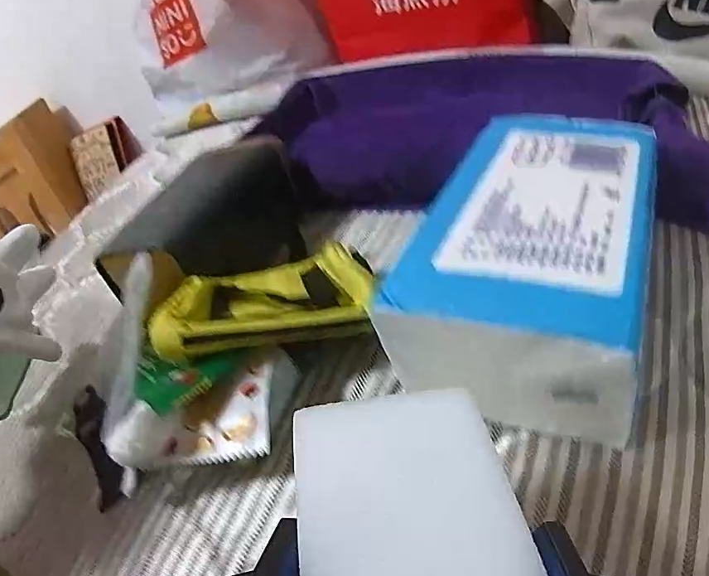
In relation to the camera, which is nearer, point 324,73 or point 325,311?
point 325,311

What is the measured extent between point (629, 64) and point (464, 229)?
1.016 ft

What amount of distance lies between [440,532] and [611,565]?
85 millimetres

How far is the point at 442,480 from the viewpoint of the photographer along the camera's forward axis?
0.351ft

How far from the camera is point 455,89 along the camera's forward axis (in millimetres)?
445

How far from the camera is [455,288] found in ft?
0.537

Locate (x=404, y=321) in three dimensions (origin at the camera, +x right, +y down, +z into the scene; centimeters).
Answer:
(1.6, 1.1, 16.7)

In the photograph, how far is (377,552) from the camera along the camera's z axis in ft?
0.306

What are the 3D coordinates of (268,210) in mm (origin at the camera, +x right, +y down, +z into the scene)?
(-54, -50, 318)

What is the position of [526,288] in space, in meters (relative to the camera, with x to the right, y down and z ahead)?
(0.053, -0.001, 0.154)

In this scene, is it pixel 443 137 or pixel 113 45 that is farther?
pixel 113 45

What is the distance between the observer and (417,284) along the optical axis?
171 millimetres

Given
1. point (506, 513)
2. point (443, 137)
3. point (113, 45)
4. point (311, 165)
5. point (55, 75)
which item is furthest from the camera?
point (55, 75)

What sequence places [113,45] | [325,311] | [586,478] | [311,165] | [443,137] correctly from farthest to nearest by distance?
[113,45] → [443,137] → [311,165] → [325,311] → [586,478]

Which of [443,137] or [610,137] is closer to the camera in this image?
[610,137]

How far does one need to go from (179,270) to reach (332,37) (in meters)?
0.467

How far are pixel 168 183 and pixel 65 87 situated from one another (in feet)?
2.786

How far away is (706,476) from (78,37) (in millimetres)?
1108

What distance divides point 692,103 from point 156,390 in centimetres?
46.1

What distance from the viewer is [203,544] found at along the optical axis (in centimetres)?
18.6

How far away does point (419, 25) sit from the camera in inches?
20.34

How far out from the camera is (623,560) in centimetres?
13.2

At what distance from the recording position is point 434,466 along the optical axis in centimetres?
11.2
